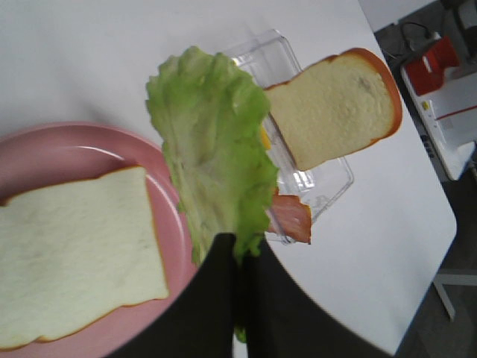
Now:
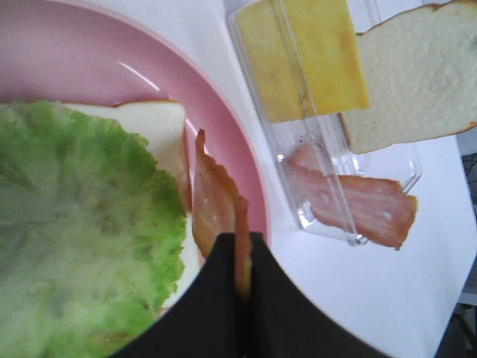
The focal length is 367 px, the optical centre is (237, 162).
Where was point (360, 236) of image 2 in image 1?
[289, 237]
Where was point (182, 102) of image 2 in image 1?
[143, 164]
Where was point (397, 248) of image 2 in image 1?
[309, 243]
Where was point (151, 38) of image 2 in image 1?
[113, 131]
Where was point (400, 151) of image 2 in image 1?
[337, 164]
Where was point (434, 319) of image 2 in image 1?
[408, 298]
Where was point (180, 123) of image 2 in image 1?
[142, 179]
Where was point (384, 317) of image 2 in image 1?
[349, 299]
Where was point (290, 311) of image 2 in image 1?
on the gripper
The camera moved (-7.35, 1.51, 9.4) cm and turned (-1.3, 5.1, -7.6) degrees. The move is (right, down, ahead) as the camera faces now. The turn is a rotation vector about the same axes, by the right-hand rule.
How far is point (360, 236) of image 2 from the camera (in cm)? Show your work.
In image 1: (289, 237)
Lens distortion: small
Without the rotation = (289, 237) rotated by (1.3, -5.1, 7.6) degrees = (246, 232)
Parallax in x = 246 - 360 = -114 px
Pixels from centre = 246 - 237 = 9 px
Depth = (focal length * move right - pixels from centre * move ahead) / parallax = (367 * (-7.35) - 9 * 9.4) / (-114) = (-2697.45 - 84.6) / (-114) = -2782.05 / (-114) = 24.4 cm
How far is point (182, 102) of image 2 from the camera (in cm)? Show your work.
In image 1: (143, 164)
Lens distortion: small
Without the rotation = (143, 164) rotated by (1.3, -5.1, 7.6) degrees = (108, 141)
Parallax in x = 108 - 182 = -74 px
Pixels from centre = 108 - 237 = -129 px
Depth = (focal length * move right - pixels from centre * move ahead) / parallax = (367 * (-7.35) - (-129) * 9.4) / (-74) = (-2697.45 - (-1212.6)) / (-74) = -1484.85 / (-74) = 20.1 cm
